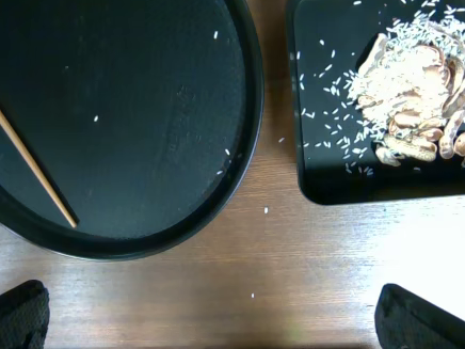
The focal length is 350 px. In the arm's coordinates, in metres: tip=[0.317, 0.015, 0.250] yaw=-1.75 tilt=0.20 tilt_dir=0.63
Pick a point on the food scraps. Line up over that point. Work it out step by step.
Food scraps: at (427, 83)
Where the gripper would land: (249, 136)
Gap right in the image ≈ 0.150 m
Gap up in the image ≈ 0.051 m
Image right, in the arm's axes = (cos(yaw), sin(yaw)) = (cos(-1.75), sin(-1.75)) = (-0.178, -0.984)
Image up, in the arm's axes = (-sin(yaw), cos(yaw)) = (0.984, -0.178)
Move = gap right · image right + gap up · image up = 0.150 · (-0.178, -0.984) + 0.051 · (0.984, -0.178) = (0.023, -0.157) m
New position = tip + move = (0.317, 0.015) + (0.023, -0.157) = (0.340, -0.142) m
Distance to move = √(0.023² + (-0.157)²) = 0.159 m
Lined up before the move (within 0.02 m)? 0.159 ≥ 0.02, so no
